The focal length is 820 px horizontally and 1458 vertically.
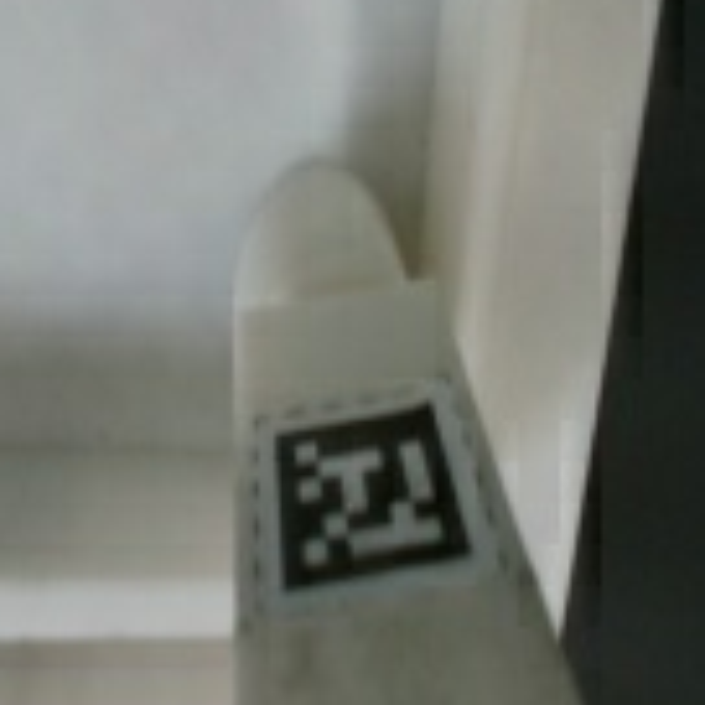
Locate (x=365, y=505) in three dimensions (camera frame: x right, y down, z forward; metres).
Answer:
(0.001, 0.010, 0.093)

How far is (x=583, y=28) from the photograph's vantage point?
129mm

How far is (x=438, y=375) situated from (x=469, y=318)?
1.21 inches

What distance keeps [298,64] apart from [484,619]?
8.3 cm

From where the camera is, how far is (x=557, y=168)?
0.133 metres

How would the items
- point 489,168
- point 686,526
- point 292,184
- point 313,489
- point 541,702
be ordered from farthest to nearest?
1. point 686,526
2. point 292,184
3. point 489,168
4. point 313,489
5. point 541,702

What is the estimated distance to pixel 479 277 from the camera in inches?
5.34

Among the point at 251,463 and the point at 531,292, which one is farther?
the point at 531,292

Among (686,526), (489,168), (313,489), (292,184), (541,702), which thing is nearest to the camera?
(541,702)

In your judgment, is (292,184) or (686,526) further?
(686,526)

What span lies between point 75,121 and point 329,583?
0.268 ft

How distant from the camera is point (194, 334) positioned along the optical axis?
156 millimetres

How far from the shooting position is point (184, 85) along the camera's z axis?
145 millimetres

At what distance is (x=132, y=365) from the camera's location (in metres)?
0.155

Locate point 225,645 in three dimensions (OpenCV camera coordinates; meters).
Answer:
(-0.023, 0.030, 0.148)

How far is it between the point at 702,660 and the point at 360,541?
145 mm

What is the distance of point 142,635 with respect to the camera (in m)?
0.143

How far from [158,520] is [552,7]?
3.43 inches

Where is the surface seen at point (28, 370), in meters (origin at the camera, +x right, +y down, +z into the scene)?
(-0.061, 0.002, 0.152)

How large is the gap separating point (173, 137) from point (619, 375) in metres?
0.099

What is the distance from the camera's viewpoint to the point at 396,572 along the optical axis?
8.7cm

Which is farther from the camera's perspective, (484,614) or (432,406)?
(432,406)

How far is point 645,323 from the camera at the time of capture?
17.7cm
